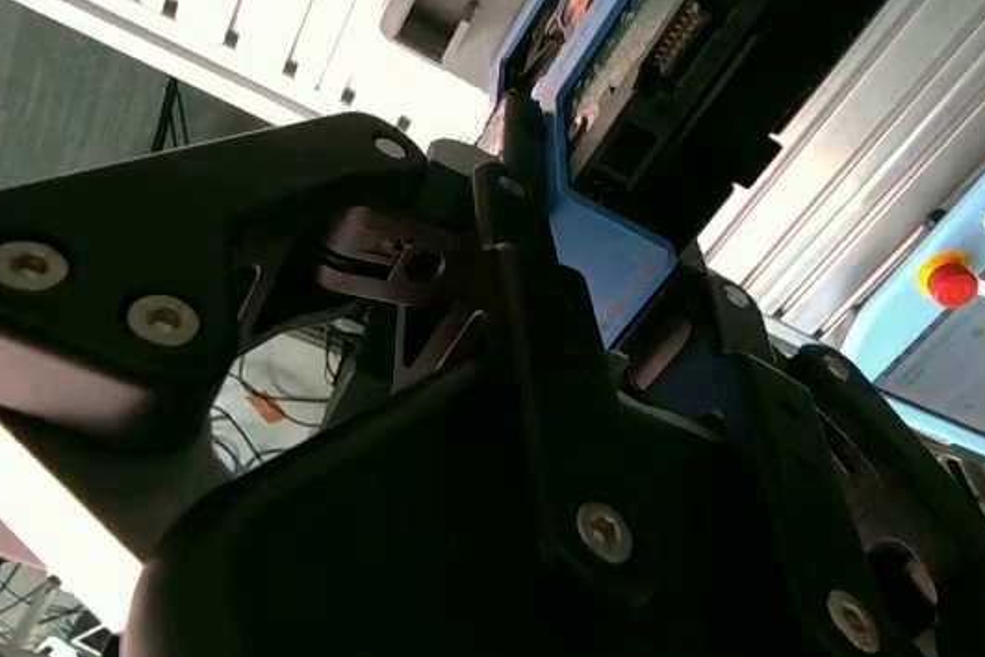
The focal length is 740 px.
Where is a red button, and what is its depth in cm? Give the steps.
Location: (952, 283)
Opposite edges: (936, 269), (968, 300)
Size in the image = sqrt((968 - 936)^2 + (300 - 269)^2) = 45 px
Physical size ≈ 2.9 cm
Depth = focal length * physical size / size in the image = 740 * 2.9 / 45 = 47.7 cm
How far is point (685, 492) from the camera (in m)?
0.085
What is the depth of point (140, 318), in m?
0.070
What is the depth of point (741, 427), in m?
0.096
